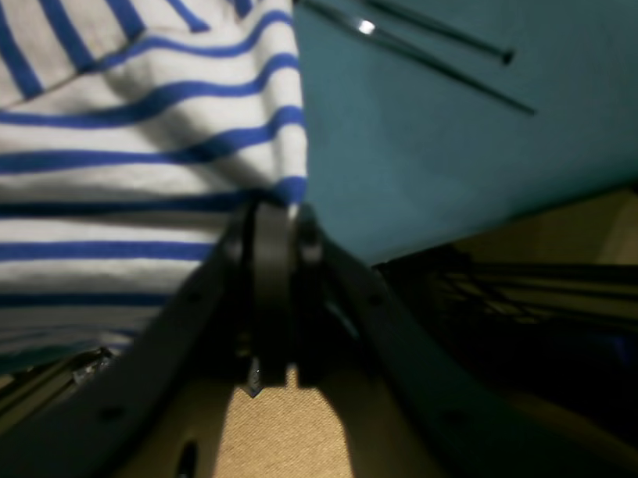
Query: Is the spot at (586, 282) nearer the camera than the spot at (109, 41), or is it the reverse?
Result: The spot at (109, 41).
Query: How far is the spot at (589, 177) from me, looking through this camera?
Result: 25.9 centimeters.
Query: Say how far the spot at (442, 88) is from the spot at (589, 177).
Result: 10.1 centimeters.
